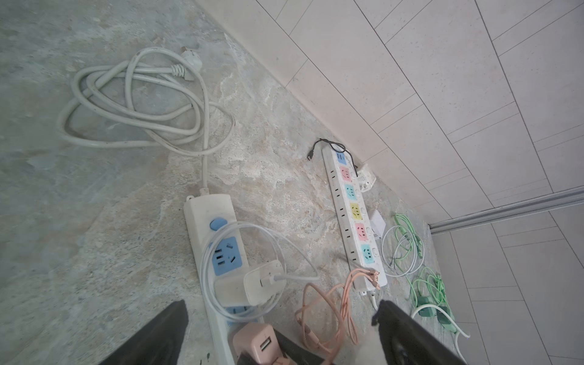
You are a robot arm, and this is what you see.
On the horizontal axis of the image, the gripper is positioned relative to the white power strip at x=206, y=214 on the right.
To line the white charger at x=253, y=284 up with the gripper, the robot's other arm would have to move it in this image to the right.
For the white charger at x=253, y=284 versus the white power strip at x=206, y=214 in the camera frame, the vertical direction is down.
